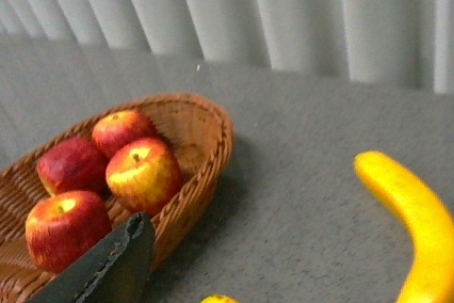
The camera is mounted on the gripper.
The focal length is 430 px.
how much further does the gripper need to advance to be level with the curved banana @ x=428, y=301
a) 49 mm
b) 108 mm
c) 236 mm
b) 108 mm
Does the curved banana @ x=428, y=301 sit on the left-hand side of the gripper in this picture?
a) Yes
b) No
b) No
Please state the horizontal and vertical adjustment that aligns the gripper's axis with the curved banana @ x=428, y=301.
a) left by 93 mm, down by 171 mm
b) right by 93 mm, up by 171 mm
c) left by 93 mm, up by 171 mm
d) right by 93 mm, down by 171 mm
d) right by 93 mm, down by 171 mm
